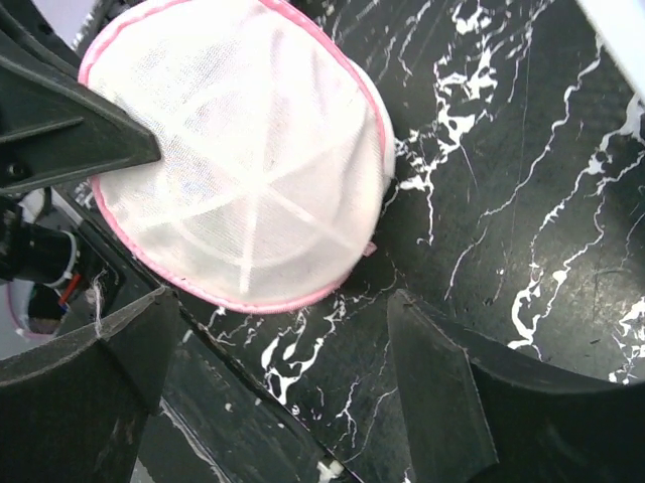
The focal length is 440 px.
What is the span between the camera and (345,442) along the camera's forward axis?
0.293 metres

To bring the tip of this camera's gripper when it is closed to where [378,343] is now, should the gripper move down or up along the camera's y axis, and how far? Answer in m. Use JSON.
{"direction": "down", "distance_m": 0.051}

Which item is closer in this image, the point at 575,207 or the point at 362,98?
the point at 362,98

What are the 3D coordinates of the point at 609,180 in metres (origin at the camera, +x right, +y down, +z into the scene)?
(0.167, -0.035, 0.260)

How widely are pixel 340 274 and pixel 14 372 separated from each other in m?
0.181

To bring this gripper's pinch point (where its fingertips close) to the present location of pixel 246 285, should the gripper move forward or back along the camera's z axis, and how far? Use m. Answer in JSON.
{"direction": "forward", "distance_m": 0.078}

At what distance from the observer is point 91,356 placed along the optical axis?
85mm

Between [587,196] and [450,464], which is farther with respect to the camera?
[587,196]

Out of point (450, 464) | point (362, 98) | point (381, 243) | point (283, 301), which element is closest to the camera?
point (450, 464)

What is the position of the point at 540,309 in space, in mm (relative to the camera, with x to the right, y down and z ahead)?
(127, 40, 260)

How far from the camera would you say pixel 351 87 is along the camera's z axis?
8.37 inches

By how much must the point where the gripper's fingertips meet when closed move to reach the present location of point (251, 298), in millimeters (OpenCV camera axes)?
(-24, 11, 84)

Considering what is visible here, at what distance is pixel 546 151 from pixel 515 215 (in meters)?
0.045

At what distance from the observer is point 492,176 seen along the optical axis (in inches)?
11.53

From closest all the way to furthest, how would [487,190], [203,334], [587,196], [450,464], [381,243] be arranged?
[450,464] < [587,196] < [487,190] < [381,243] < [203,334]

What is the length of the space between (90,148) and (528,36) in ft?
0.948

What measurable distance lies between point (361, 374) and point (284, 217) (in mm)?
144

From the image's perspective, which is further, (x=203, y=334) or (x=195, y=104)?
(x=203, y=334)

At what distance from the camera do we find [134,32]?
6.99 inches

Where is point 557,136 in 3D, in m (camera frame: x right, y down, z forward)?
(0.148, -0.066, 0.280)

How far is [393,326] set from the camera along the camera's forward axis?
140 mm

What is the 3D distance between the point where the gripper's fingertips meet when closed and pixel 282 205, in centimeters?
6.9

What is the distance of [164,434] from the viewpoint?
14.41 inches

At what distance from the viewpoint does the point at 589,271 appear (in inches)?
9.97

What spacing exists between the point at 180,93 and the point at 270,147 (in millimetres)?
44

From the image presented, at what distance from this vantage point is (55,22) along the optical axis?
62.6cm

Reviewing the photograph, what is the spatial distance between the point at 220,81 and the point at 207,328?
0.245 m
